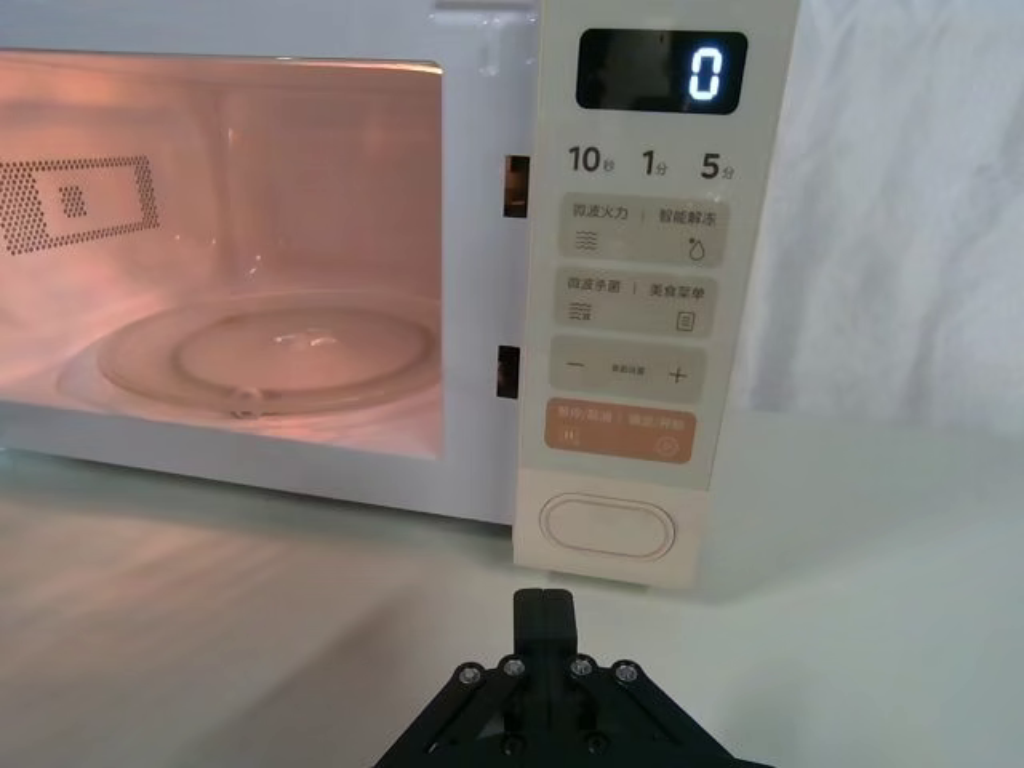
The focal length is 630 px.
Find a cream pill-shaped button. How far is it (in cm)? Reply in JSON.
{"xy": [607, 525], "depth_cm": 26.8}
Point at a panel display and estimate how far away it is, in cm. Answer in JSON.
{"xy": [660, 72], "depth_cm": 20.0}
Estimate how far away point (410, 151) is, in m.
0.480
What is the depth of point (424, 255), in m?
0.517
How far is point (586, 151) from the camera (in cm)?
21.3
